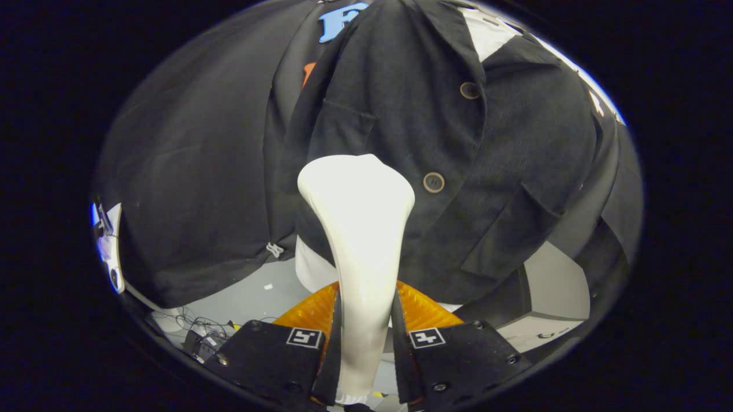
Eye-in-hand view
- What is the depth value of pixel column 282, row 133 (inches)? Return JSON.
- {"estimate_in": 30.8}
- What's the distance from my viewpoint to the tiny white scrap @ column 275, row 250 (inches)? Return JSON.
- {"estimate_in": 47.5}
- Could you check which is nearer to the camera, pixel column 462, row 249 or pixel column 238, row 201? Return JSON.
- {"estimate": "pixel column 462, row 249"}
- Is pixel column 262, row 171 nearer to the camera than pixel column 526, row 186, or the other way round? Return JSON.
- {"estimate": "pixel column 526, row 186"}
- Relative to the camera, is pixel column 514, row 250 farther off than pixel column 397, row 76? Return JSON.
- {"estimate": true}
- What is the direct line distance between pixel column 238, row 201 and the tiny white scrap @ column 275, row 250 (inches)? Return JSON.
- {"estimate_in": 21.5}
